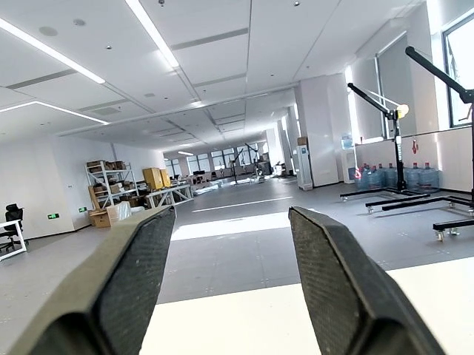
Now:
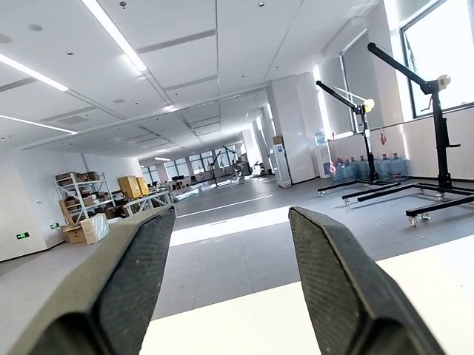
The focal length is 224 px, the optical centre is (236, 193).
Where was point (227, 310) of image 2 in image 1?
[246, 301]
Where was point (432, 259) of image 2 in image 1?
[454, 273]
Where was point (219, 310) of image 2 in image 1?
[239, 300]
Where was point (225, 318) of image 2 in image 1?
[244, 308]
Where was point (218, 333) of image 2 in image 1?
[237, 320]
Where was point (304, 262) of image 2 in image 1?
on the gripper
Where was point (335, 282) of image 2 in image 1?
on the gripper
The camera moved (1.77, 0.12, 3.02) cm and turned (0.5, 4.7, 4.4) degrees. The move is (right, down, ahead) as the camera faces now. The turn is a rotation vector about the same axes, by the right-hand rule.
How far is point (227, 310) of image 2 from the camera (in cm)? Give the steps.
In image 1: (246, 301)
Lens distortion: small
Corrected for the turn = (246, 301) rotated by (-0.5, -4.7, -4.4) degrees = (236, 303)
Parallax in x = 236 − 227 = 9 px, too small to triangulate
Estimated depth ≈ 43.4 cm
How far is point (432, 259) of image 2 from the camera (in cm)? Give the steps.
In image 1: (454, 273)
Lens distortion: small
Corrected for the turn = (454, 273) rotated by (-0.5, -4.7, -4.4) degrees = (426, 254)
Parallax in x = 426 − 432 = -6 px, too small to triangulate
Estimated depth ≈ 42.4 cm
